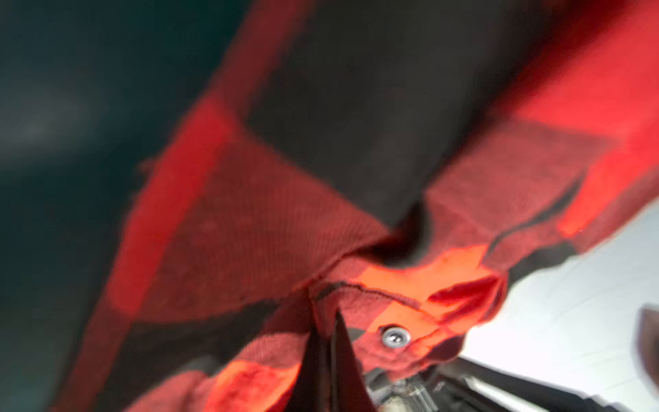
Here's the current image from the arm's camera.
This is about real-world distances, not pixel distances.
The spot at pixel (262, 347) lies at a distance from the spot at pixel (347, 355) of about 36 millimetres.
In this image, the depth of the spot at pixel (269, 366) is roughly 95 millimetres.
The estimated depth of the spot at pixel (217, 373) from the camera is 87 millimetres.
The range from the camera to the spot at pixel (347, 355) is 73 millimetres.
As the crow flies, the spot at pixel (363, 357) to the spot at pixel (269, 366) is 50 millimetres.
